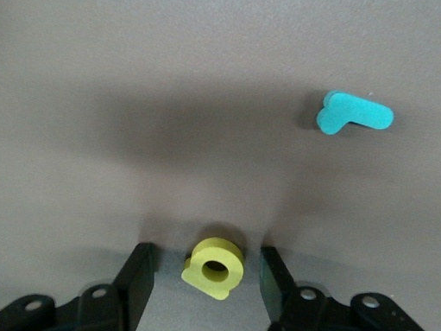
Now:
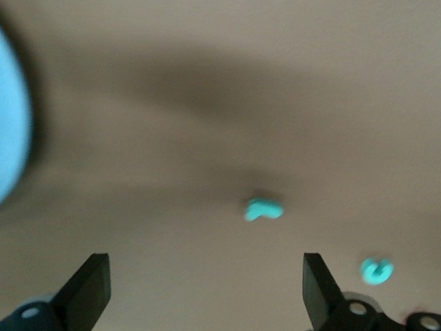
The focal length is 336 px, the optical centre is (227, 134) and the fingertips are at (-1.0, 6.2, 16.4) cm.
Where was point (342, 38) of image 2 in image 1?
out of view
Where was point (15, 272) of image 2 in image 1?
out of view
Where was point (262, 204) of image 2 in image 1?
[350, 97]
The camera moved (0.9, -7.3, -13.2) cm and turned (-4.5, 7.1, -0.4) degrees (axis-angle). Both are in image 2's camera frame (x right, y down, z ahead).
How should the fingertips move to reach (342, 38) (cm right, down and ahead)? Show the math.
Match in image 1: out of view, so can't triangulate
Depth by eye ≈ 22.0 cm
Right of the camera = (x - centre x) × depth / focal length = (342 - 227) × 22.0 / 336 = 7.5 cm
Down from the camera = (y - centre y) × depth / focal length = (38 - 134) × 22.0 / 336 = -6.3 cm
Offset = (right, down, depth) - fingertips = (7.5, -6.3, 22.0) - (-1.0, 6.2, 16.4) = (8.5, -12.5, 5.6) cm
Is that point where the fingertips would close? no
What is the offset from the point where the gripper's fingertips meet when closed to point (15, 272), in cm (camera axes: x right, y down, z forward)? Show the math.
Match in image 1: out of view, so can't triangulate
Depth by eye ≈ 27.4 cm
Right of the camera ≈ -17.6 cm
Down from the camera ≈ 11.4 cm
Offset = (right, down, depth) - fingertips = (-17.6, 11.4, 27.4) - (-1.0, 6.2, 16.4) = (-16.6, 5.2, 11.0) cm
Is that point where the fingertips would close? no
